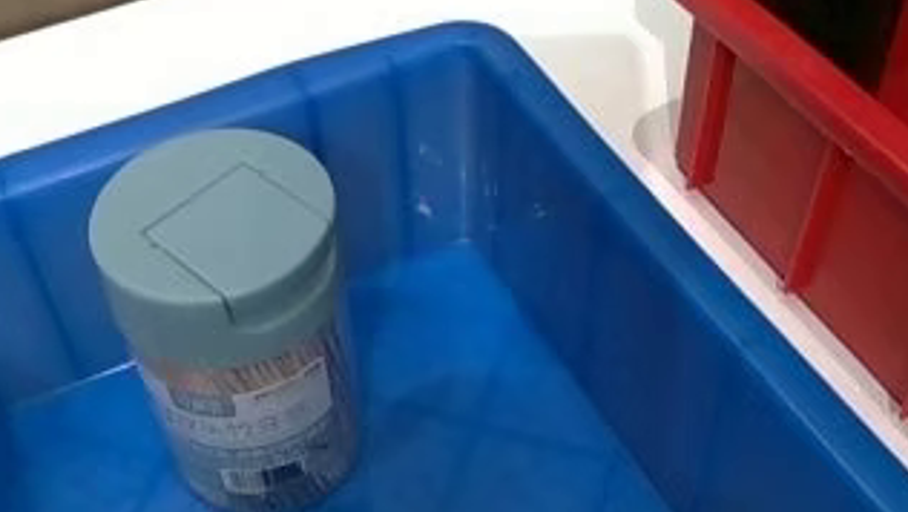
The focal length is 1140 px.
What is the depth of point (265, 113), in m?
0.26
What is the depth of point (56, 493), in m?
0.27
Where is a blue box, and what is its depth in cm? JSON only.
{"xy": [587, 415], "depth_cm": 27.5}
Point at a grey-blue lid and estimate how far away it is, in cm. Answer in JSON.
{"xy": [211, 231], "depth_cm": 21.1}
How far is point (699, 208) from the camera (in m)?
0.33
